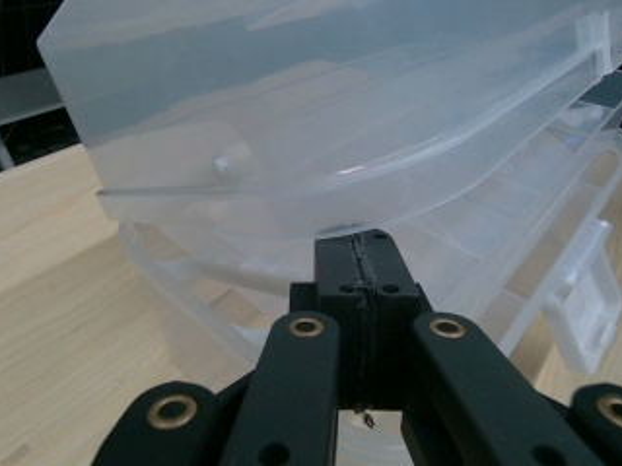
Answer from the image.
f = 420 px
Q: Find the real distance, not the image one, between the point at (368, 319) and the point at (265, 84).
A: 76 mm
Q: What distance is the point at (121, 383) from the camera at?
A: 256 mm
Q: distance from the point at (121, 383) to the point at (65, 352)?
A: 48 mm
